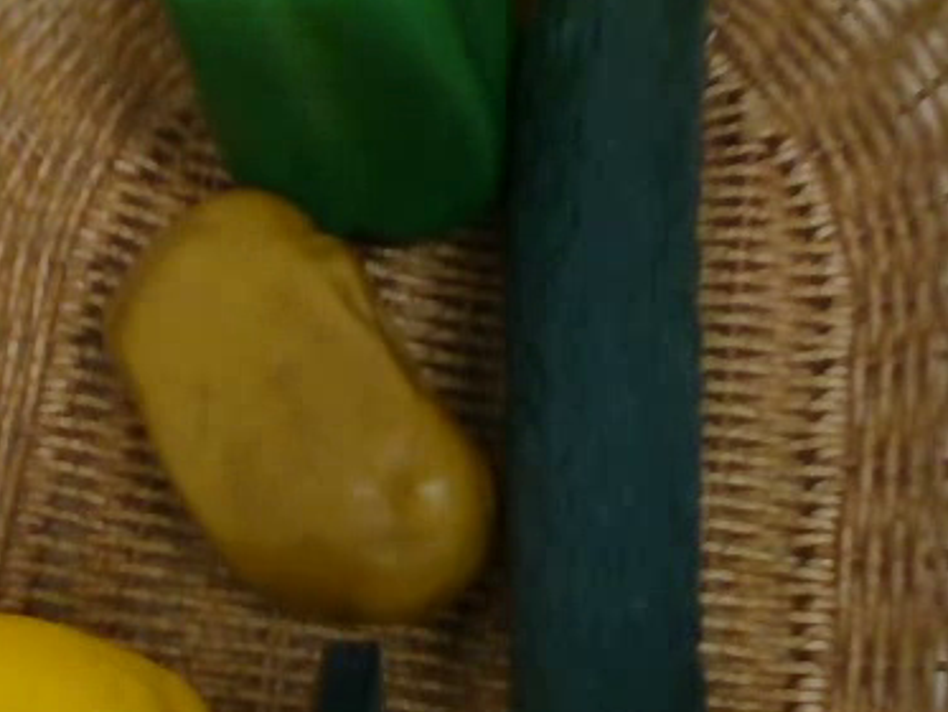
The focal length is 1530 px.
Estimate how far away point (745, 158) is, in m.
0.345
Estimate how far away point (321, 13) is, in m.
0.276
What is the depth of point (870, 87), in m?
0.337
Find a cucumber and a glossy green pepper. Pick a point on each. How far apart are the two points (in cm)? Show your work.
Cucumber: pixel (603, 443), depth ≈ 27.9 cm
Glossy green pepper: pixel (344, 21), depth ≈ 27.7 cm
Gap across the image ≈ 8.9 cm
Depth gap = 27.9 - 27.7 = 0.2 cm
Straight-line distance = √(gap across the image² + depth gap²) = √(8.9² + 0.2²) = 8.9 cm
